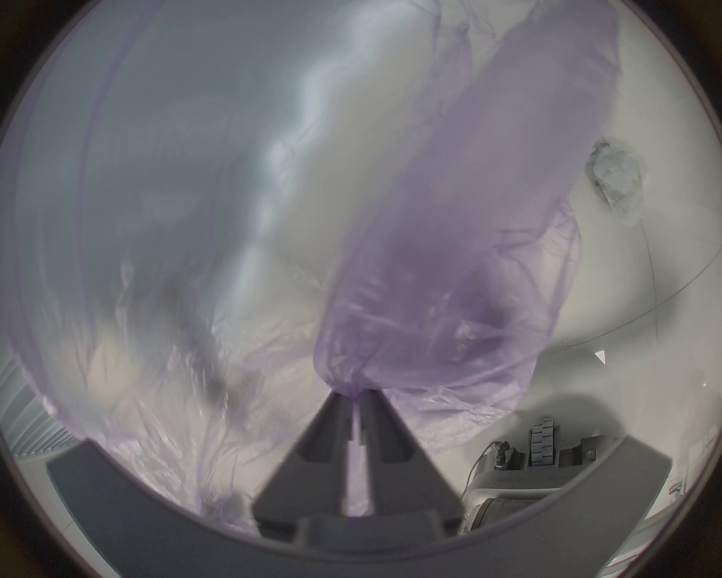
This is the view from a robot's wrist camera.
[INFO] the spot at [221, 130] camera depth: 11.9in
